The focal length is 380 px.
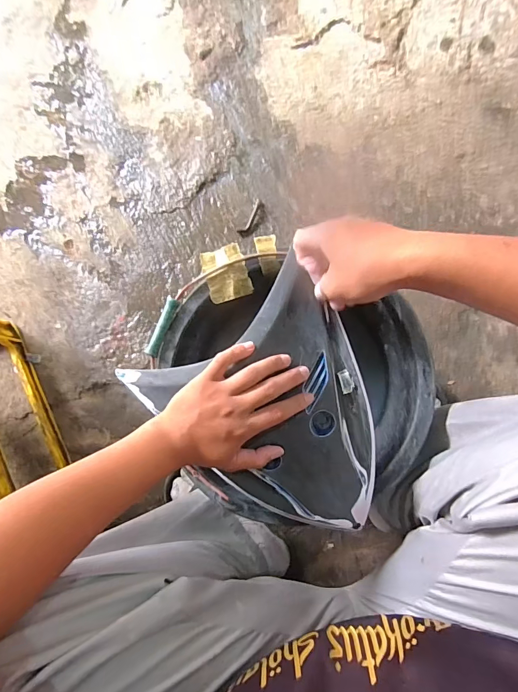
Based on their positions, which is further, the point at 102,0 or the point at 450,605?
the point at 102,0

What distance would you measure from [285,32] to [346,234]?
0.625 metres

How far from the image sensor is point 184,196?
0.768 metres

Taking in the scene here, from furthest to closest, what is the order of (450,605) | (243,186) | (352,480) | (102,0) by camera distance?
(102,0), (243,186), (352,480), (450,605)

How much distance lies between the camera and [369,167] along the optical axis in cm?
73.0

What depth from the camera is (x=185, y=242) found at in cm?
75.6

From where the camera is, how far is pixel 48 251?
796 millimetres

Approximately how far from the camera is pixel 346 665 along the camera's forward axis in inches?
10.37

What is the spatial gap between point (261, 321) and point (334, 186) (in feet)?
1.421

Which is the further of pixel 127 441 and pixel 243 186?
pixel 243 186

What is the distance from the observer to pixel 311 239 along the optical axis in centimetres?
39.5

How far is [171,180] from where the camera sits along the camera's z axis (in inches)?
30.48

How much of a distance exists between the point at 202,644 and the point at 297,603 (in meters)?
0.149

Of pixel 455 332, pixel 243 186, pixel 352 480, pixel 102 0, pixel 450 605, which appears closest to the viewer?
pixel 450 605

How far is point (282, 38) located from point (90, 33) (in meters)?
0.365

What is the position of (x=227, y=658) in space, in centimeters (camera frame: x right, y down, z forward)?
(-3.0, 30.3, 31.8)

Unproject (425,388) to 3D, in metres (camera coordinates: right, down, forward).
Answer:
(0.193, 0.055, 0.428)

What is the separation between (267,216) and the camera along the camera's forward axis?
2.456ft

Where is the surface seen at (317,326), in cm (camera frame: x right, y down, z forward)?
(6.6, -1.5, 42.7)

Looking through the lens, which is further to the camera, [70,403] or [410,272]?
[70,403]

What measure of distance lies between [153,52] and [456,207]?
62.8cm

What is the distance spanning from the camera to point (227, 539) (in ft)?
1.745

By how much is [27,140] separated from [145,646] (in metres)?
0.908
